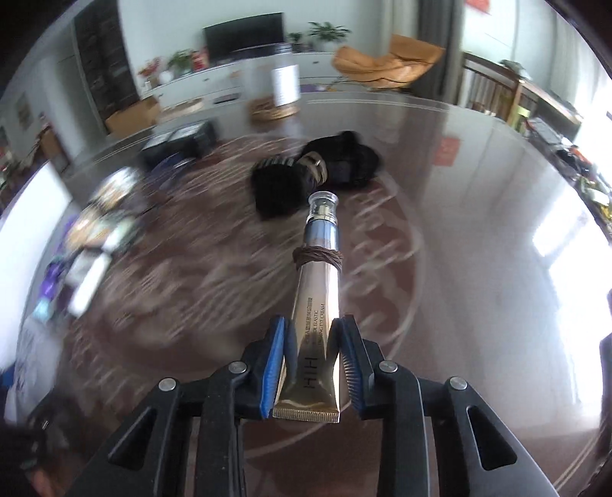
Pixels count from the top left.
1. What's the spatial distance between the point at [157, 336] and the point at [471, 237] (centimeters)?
24.9 centimetres
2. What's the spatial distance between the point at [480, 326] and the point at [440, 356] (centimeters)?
3.9 centimetres
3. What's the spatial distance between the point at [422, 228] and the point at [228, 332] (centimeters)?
15.7 centimetres
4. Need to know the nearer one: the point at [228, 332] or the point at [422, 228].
The point at [228, 332]
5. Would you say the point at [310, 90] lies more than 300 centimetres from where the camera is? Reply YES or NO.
NO
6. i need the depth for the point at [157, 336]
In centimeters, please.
12.8 centimetres
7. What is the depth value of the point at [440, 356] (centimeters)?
11.5 centimetres
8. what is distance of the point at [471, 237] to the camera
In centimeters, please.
16.2 centimetres
